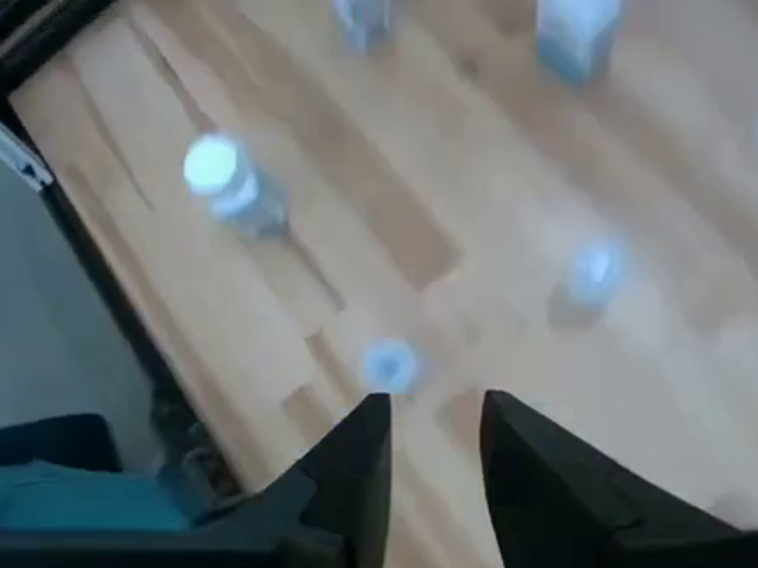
(1) Confirm or deny: the white bottle at (225,178) is wider than 8 centimeters.
a. Yes b. No
Solution: b
(2) From where this photo was taken, how far away is the white bottle at (225,178)?
a. 4.9 centimeters b. 9.7 centimeters c. 19.0 centimeters d. 37.2 centimeters
Solution: d
